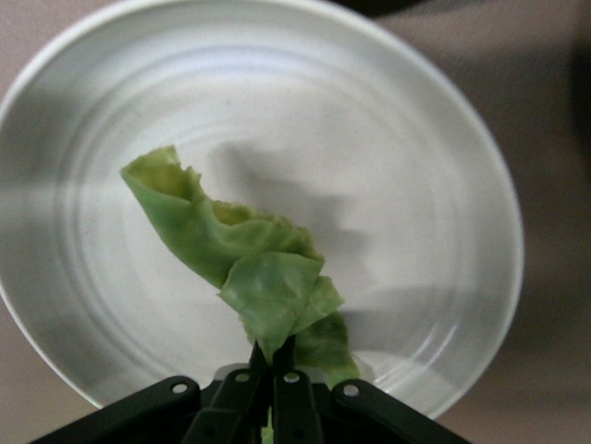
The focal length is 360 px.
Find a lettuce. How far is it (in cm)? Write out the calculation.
Pixel: (263, 264)
Opposite edges: (158, 149), (358, 375)
Apparent size = √((358 - 158)² + (375 - 149)²) = 302 px
True size ≈ 11.6 cm
Distance = focal length · true size / apparent size = 360 · 11.6 / 302 = 13.8 cm
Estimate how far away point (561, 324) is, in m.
0.155
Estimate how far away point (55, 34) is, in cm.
12.6
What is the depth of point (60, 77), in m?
0.108
